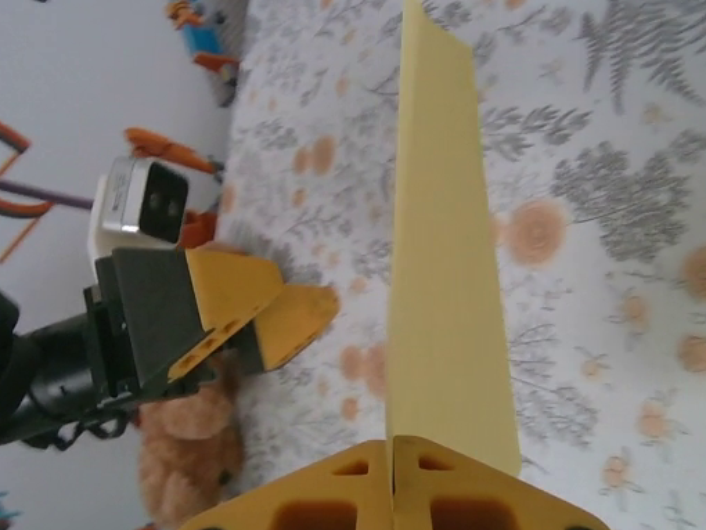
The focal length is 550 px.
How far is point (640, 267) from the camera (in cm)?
28.7
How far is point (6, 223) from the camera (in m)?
0.63
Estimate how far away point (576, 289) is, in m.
0.31
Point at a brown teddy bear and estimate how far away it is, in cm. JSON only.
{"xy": [190, 454], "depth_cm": 56.5}
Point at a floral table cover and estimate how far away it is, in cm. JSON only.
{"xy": [655, 96], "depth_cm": 28.8}
